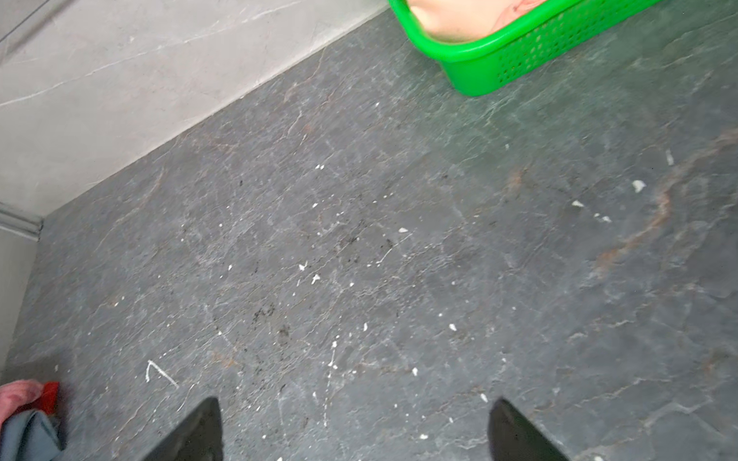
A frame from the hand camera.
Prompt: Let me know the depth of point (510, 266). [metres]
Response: 0.301

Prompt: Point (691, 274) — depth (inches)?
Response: 10.0

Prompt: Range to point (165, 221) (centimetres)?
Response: 50.7

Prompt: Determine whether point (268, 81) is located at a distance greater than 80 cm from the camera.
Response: no

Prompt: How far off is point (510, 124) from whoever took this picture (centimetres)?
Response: 35.3

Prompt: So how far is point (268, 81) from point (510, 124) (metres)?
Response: 0.392

